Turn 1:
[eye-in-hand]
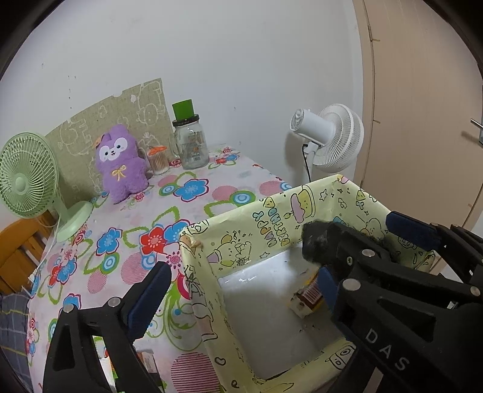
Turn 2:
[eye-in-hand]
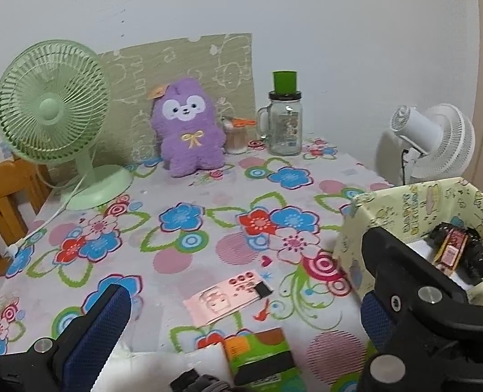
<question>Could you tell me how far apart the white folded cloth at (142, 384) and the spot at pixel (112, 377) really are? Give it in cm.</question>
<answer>2.8 cm</answer>
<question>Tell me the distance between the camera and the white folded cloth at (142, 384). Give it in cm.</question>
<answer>18.0 cm</answer>
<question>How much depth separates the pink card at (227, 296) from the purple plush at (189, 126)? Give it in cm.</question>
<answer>26.2 cm</answer>
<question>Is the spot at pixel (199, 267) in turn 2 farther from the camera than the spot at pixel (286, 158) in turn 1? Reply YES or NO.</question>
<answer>NO</answer>
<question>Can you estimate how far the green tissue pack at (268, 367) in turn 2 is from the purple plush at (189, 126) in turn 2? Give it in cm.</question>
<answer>46.3 cm</answer>
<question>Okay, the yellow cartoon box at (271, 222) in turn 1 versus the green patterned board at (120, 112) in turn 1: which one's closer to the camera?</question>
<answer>the yellow cartoon box</answer>
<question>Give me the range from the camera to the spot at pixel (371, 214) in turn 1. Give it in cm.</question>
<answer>16.3 cm</answer>
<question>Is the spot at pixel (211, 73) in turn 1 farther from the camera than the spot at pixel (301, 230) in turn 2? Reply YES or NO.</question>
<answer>YES</answer>
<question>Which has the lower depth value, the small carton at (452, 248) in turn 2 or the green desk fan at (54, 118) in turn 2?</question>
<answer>the small carton</answer>
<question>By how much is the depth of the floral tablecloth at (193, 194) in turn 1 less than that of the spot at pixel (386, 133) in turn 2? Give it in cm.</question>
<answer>45.9 cm</answer>
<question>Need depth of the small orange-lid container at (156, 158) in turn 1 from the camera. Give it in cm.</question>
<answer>47.1 cm</answer>
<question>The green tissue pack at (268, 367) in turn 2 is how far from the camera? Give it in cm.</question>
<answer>19.3 cm</answer>
